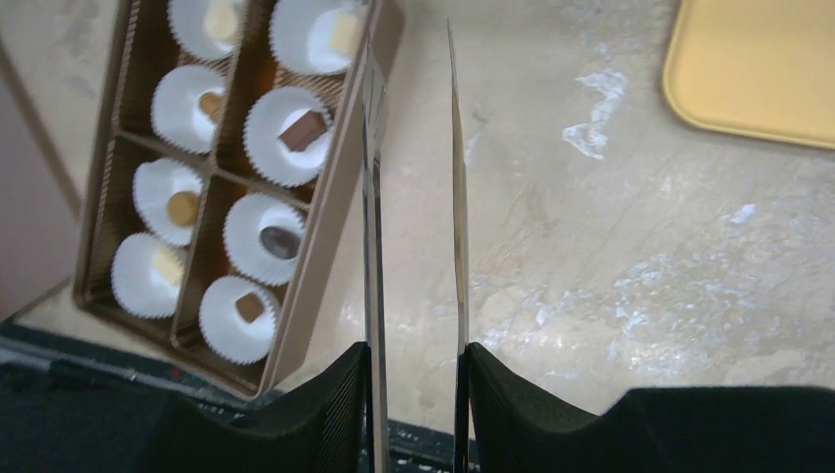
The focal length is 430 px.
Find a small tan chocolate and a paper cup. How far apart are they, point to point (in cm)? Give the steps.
Small tan chocolate: at (308, 128), depth ≈ 32.9 cm
Paper cup: at (288, 168), depth ≈ 34.5 cm
Difference in the image plane ≈ 3.5 cm
Depth difference = 34.5 − 32.9 = 1.6 cm
Straight-line distance = √(difference in the image plane² + depth difference²) = √(3.5² + 1.6²) = 3.8 cm
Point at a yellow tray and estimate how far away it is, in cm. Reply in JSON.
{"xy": [749, 68], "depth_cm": 26.6}
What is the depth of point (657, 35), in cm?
27.9
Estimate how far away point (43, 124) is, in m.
0.425
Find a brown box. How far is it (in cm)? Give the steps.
Pixel: (149, 54)
Edge pixels: (92, 169), (346, 214)
Apparent size = √((346 − 92)² + (214 − 169)²) = 258 px
Real size ≈ 21.2 cm
Depth = focal length × real size / apparent size = 430 × 21.2 / 258 = 35.3 cm
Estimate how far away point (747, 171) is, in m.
0.275
